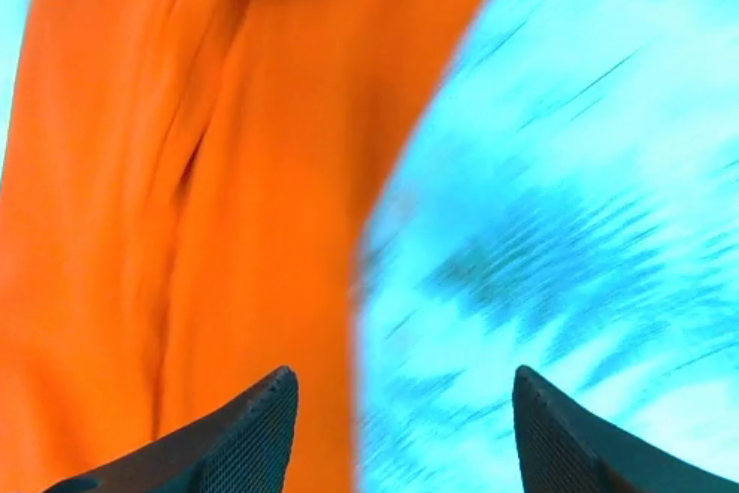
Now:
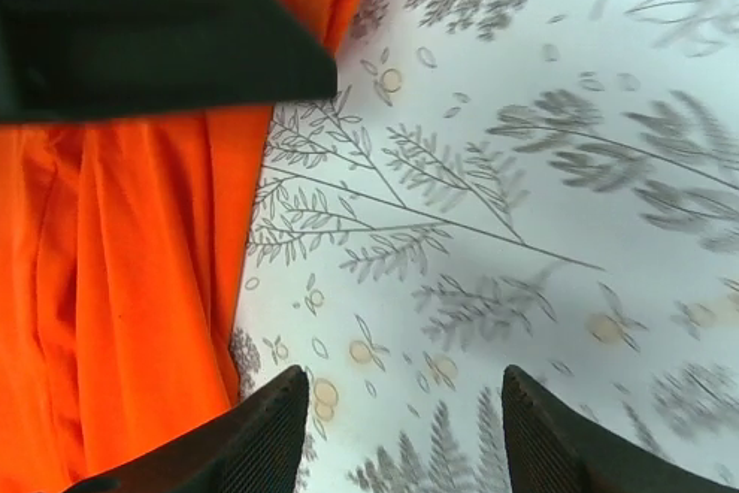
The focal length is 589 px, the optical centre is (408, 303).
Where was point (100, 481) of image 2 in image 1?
on the gripper
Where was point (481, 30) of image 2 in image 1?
out of view
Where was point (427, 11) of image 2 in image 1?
out of view
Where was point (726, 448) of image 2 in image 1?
out of view
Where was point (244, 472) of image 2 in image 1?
on the gripper
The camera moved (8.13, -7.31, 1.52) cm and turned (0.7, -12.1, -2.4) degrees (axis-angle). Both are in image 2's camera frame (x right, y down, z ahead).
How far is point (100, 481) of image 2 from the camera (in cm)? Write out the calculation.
Match in image 1: it moves with the camera, so can't triangulate
Depth ≈ 7.8 cm
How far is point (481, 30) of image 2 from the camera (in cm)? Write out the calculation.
Match in image 1: out of view, so can't triangulate
Depth ≈ 18.3 cm
